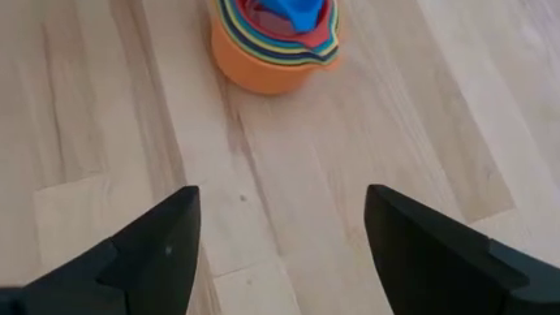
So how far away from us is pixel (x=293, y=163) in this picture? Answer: Estimated at 29.4 cm.
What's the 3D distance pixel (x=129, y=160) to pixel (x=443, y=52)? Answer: My estimate is 26.9 cm.
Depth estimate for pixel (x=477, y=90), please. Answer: 35.9 cm.
